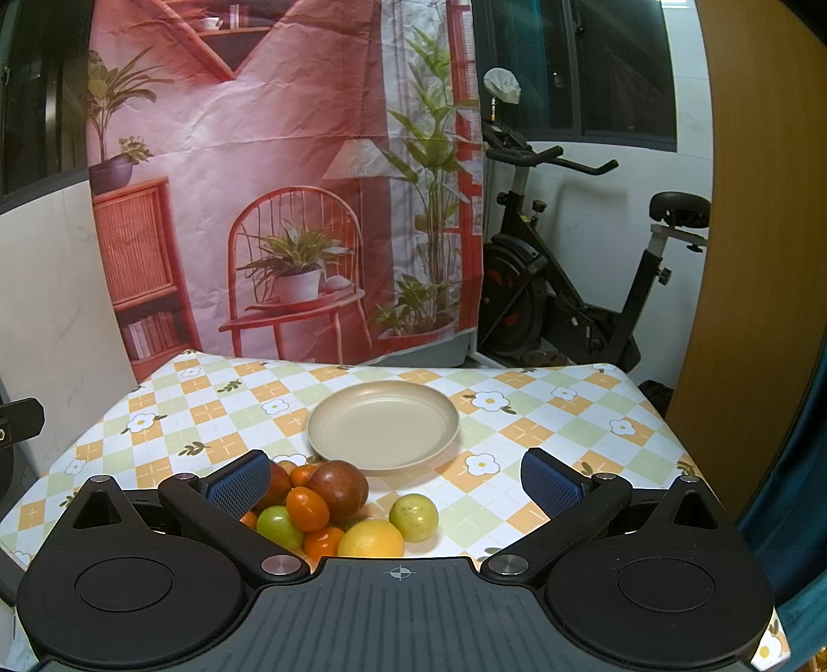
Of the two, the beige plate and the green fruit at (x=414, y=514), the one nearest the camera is the green fruit.
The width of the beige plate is 196 millimeters.
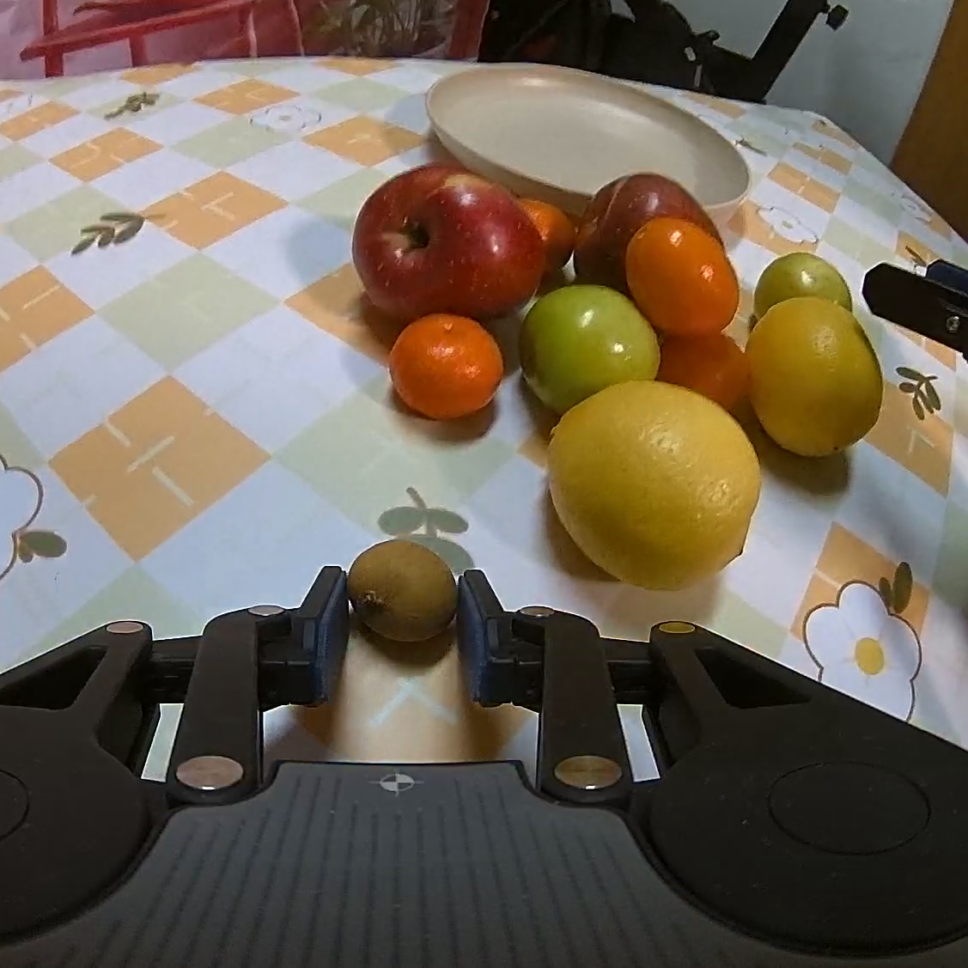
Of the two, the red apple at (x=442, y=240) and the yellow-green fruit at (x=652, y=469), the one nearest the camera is the yellow-green fruit.
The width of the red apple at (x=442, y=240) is 67 millimeters.
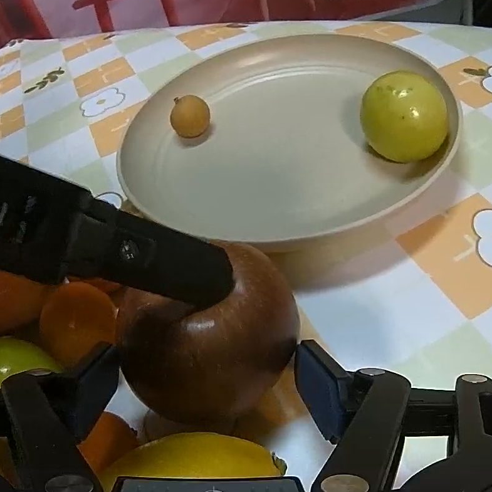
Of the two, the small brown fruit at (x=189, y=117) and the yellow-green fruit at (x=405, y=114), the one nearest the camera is the yellow-green fruit.
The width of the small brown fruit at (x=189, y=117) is 25 millimeters.
